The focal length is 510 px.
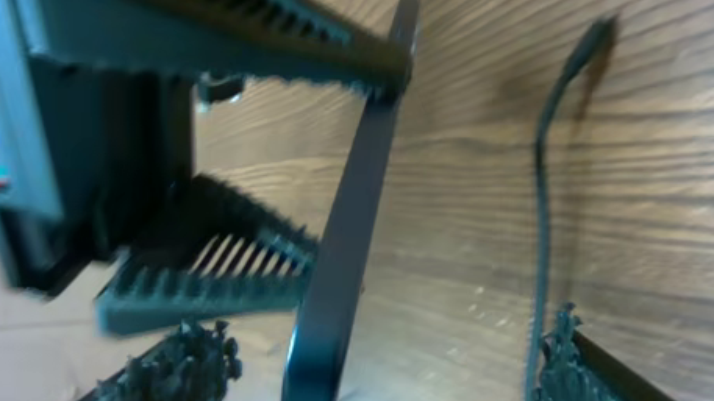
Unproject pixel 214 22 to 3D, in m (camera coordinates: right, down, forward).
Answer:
(-0.029, -0.036, 0.103)

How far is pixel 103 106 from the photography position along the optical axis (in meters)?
0.14

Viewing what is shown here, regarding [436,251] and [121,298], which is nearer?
[121,298]

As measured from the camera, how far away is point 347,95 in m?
0.38

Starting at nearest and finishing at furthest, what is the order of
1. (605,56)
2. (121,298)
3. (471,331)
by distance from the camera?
(121,298), (605,56), (471,331)

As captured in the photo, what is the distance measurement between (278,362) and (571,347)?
398 millimetres

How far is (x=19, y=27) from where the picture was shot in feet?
0.33

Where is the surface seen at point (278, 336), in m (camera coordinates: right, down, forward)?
(-0.067, 0.118, 0.455)

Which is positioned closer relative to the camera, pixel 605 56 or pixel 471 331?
pixel 605 56

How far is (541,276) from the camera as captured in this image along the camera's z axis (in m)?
0.22

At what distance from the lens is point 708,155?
16.6 cm

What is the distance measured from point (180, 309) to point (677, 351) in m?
0.17

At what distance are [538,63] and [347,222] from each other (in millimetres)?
175

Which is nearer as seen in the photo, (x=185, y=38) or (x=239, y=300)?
(x=185, y=38)

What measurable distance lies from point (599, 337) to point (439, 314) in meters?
0.10

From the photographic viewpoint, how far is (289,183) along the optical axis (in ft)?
1.48

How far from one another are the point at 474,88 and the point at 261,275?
0.511 ft

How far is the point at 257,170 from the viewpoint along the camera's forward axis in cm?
52.0

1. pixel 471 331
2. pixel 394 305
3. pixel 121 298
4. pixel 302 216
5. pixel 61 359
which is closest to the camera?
pixel 121 298

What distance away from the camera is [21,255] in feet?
0.49

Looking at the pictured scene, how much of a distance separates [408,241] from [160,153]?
169mm

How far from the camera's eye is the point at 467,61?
26.7 cm

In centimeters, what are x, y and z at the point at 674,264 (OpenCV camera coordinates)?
(11.3, 2.3, 17.5)
